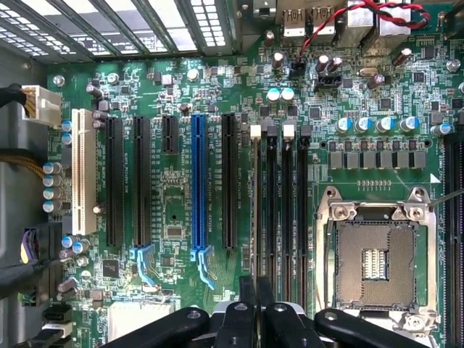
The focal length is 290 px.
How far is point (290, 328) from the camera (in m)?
0.086
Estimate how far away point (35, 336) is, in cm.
20.0
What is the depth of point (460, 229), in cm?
18.1
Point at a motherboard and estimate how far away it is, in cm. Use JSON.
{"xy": [210, 170], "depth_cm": 19.9}
